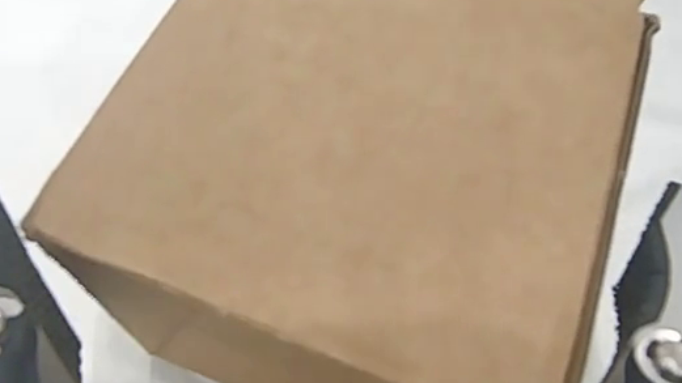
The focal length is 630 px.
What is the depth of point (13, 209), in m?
0.182
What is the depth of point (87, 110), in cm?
20.1
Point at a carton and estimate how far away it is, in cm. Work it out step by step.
Position in the image: (359, 165)
Opposite edges: (90, 122), (608, 245)
Size in the image = √((608 − 90)² + (245 − 122)²) = 532 px
Real size ≈ 8.2 cm
Distance from the camera = focal length × real size / size in the image = 630 × 8.2 / 532 = 9.7 cm
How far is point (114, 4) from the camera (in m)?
0.225
